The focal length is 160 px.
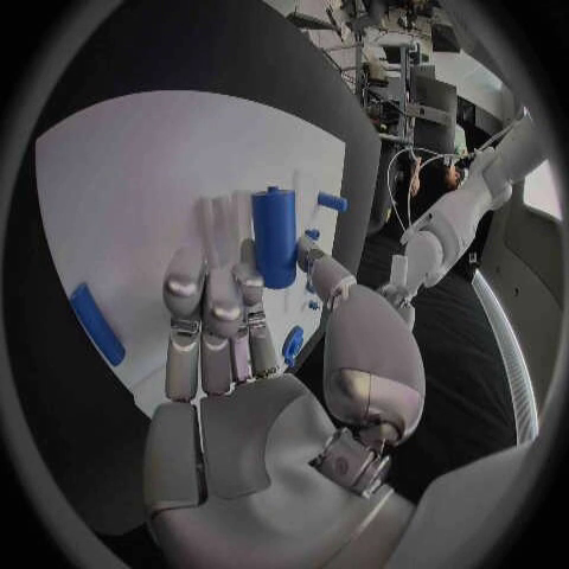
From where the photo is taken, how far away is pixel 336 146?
219mm

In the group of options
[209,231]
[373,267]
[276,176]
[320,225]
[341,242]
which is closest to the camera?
[209,231]

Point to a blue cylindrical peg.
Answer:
[274, 237]

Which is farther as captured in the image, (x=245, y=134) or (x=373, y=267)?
(x=373, y=267)

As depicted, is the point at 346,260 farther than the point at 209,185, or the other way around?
the point at 346,260

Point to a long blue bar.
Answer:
[95,324]

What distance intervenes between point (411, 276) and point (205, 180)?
334 mm

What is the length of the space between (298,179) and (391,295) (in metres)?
0.248

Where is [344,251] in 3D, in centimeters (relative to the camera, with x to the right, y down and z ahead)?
(18.2, -7.2, 42.8)

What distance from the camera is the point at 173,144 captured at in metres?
0.076

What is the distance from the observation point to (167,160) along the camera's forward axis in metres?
0.077

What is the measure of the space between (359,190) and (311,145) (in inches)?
11.21

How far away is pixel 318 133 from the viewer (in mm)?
176

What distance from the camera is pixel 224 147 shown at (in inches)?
4.07

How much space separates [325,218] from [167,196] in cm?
23.9

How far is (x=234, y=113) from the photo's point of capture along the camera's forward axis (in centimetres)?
9.6

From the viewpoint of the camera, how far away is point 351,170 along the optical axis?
0.301m

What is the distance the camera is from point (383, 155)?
93.2cm

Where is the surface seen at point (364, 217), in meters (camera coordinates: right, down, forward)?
(0.303, -0.191, 0.508)
